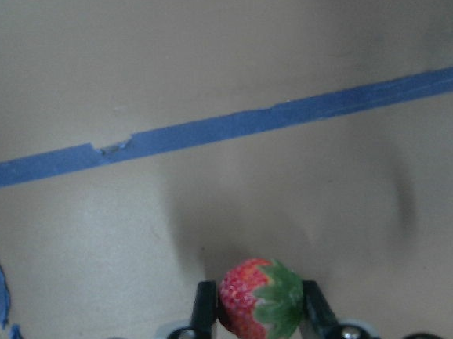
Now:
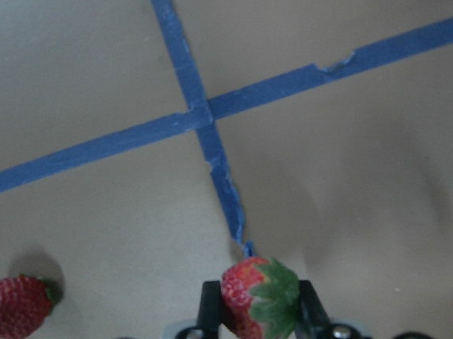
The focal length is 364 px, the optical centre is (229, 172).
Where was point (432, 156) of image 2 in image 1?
[208, 247]
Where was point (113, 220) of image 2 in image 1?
out of view
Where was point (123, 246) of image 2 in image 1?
out of view
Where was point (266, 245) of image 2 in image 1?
[36, 331]
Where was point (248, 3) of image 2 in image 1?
[18, 71]
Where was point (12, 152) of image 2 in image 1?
out of view
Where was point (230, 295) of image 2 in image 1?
moved
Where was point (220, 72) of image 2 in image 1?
out of view
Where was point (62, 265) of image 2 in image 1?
out of view
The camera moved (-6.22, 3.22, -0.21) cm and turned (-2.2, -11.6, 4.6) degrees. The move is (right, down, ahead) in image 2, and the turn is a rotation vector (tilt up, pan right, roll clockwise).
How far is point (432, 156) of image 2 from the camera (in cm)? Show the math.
Match in image 1: (208, 247)
Lens distortion: small
With the camera's turn undone = (208, 247) rotated by (2.2, 11.6, -4.6) degrees = (287, 232)
Shift in x = 287 - 432 = -145 px
Pixels from centre = 287 - 229 = 58 px
Depth = (focal length * move right - pixels from centre * move ahead) / shift = (364 * (-6.22) - 58 * (-0.21)) / (-145) = (-2264.08 - (-12.18)) / (-145) = -2251.9 / (-145) = 15.5 cm
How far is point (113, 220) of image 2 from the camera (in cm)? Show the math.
Match in image 1: out of view, so can't triangulate
Depth: about 18.0 cm
